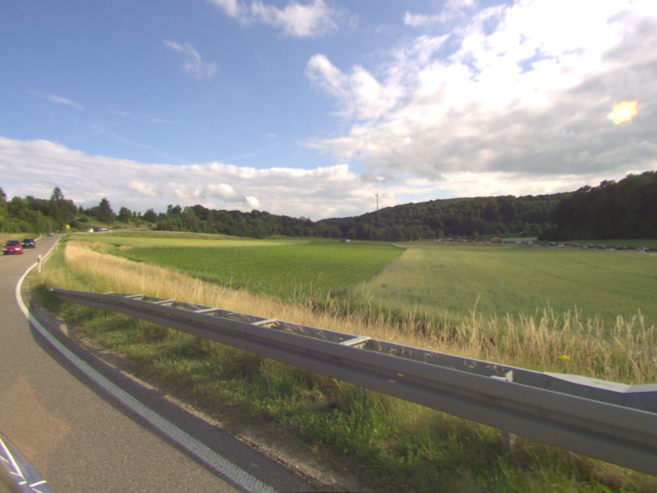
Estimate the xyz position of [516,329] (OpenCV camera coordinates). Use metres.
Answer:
(9.60, 4.09, 20.90)

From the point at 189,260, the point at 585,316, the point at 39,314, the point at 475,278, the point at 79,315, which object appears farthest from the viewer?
the point at 189,260

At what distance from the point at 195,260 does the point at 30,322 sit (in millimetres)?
60422

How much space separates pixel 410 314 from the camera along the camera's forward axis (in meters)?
22.0

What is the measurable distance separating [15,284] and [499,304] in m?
28.9

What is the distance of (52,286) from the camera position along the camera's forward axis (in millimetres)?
13382

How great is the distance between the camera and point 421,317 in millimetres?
20967

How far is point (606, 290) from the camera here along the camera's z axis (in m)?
45.7

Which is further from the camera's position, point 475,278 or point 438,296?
point 475,278

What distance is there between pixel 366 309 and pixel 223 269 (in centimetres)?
3384

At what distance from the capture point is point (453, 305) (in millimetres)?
27877

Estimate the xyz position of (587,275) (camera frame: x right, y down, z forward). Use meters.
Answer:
(41.98, 4.49, 66.30)

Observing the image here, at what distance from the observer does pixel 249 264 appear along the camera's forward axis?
207 feet

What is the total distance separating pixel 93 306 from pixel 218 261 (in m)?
62.7

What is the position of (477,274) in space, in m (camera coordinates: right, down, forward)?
(21.39, 3.90, 58.63)

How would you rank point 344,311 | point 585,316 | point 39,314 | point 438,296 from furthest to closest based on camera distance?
point 438,296 → point 585,316 → point 344,311 → point 39,314

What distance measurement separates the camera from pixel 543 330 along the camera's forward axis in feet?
69.6

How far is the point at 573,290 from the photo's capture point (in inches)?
1741

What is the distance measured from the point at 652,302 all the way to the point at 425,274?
21.5 meters

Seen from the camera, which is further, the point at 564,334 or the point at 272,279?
the point at 272,279

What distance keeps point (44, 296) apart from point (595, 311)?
31.8 meters

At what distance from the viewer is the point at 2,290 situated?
16.1 meters

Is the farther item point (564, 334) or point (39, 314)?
point (564, 334)
